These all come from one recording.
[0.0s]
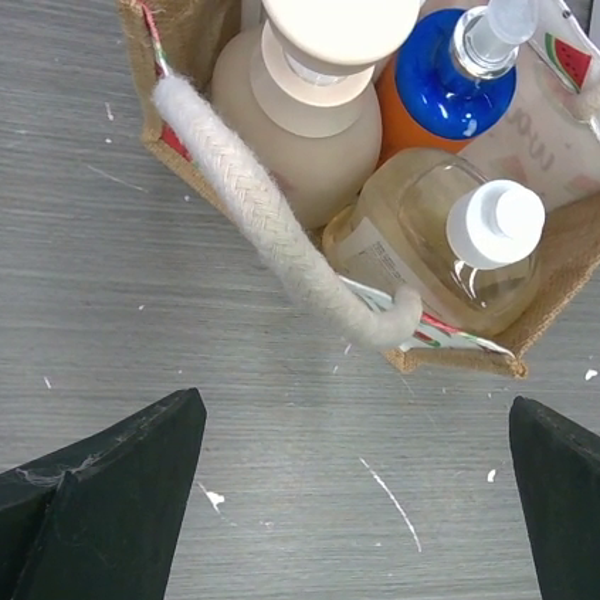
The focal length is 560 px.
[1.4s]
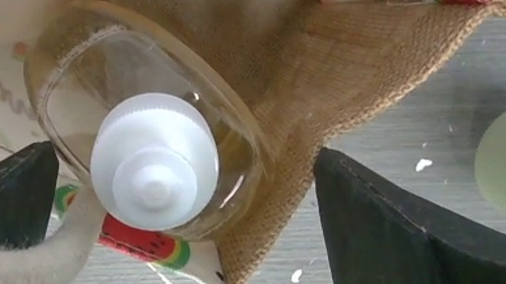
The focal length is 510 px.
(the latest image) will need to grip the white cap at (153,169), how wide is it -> roughly 0.031 m
